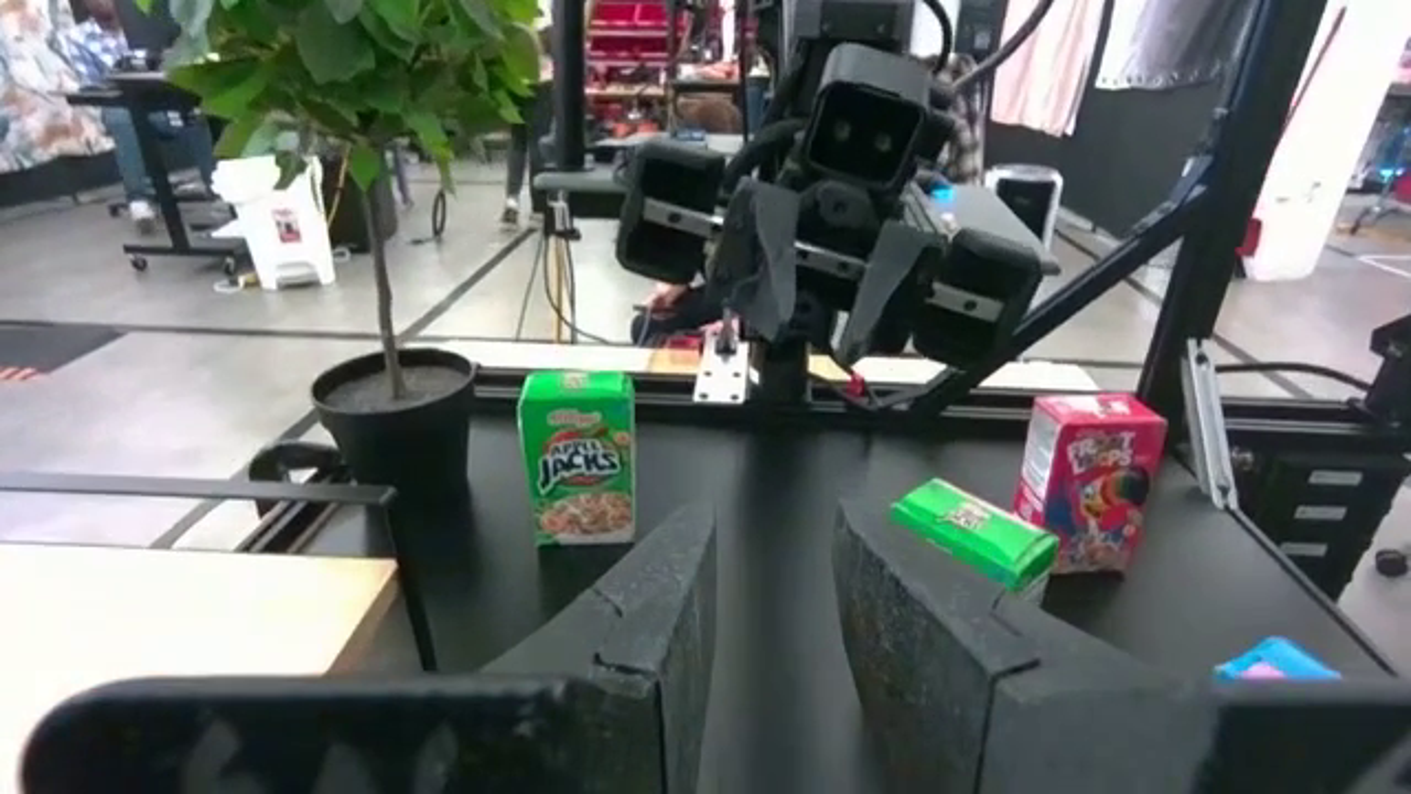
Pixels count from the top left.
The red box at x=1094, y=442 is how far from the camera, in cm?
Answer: 46 cm
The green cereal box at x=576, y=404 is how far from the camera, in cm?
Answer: 48 cm
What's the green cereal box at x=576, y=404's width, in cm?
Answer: 7 cm
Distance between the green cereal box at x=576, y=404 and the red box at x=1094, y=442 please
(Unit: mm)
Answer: 341 mm
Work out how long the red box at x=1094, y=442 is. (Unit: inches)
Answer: 5 in
